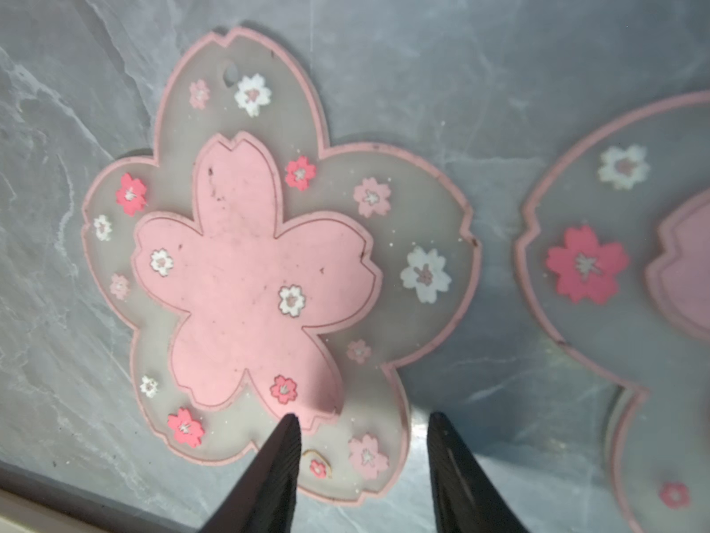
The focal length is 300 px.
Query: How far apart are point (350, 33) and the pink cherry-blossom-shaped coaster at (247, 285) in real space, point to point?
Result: Approx. 3.2 inches.
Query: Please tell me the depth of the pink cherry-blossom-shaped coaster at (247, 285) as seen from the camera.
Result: Approx. 4.3 inches.
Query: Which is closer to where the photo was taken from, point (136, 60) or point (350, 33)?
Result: Point (350, 33).
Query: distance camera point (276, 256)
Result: Approx. 4.1 inches.
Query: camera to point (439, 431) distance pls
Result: Approx. 3.3 inches.
